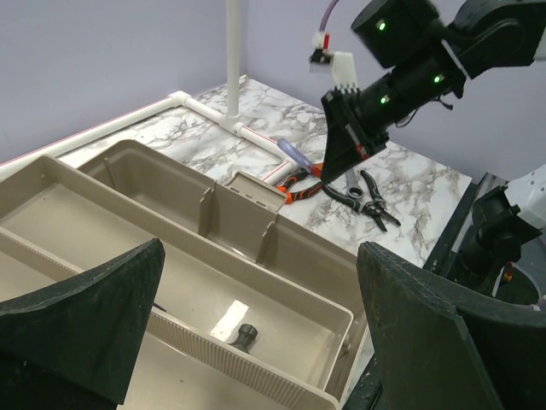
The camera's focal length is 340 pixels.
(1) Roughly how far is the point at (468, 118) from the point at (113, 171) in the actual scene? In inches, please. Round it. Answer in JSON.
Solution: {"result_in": 29}
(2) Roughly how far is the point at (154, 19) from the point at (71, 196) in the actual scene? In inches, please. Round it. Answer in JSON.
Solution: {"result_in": 21}
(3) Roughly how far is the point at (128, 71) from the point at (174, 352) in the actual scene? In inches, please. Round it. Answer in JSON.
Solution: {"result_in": 27}
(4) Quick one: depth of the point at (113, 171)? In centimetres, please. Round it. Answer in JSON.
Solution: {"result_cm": 50}
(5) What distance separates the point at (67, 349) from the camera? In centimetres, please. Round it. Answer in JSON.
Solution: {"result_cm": 8}
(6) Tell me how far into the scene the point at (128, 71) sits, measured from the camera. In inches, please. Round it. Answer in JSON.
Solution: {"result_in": 29}
